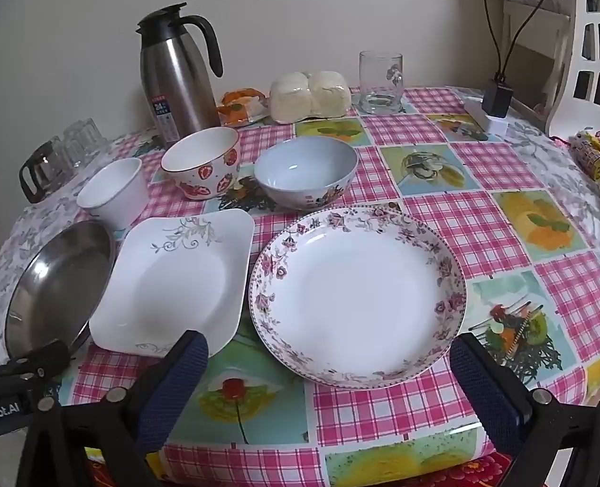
- pixel (230, 152) camera range: 34.1cm
- pixel (318, 115) distance to camera: 48.9cm
- pixel (196, 194) camera range: 36.2cm
- distance camera to pixel (113, 209): 33.1cm
- pixel (377, 251) depth estimate: 27.4cm
- nearer of pixel (543, 105) and pixel (380, 178): Pixel (380, 178)
